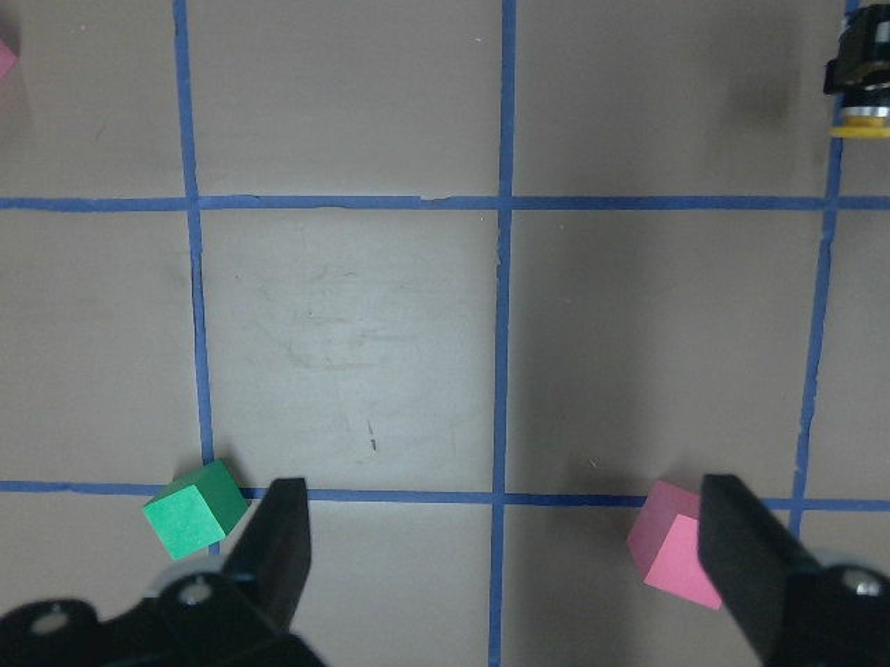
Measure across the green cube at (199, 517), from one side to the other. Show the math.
Physical size ≈ 5.6 cm
Opposite edges: (180, 478), (212, 542)
Size in the image = √((212 - 180)² + (542 - 478)²) = 72 px
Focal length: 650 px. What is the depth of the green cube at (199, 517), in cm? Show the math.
Distance from the camera = focal length × physical size / size in the image = 650 × 5.6 / 72 = 50.6 cm
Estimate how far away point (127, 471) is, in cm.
54.3
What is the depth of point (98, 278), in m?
0.51
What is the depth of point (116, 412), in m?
0.53
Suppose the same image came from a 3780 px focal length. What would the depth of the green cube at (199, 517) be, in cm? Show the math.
Distance from the camera = focal length × physical size / size in the image = 3780 × 5.6 / 72 = 294.0 cm
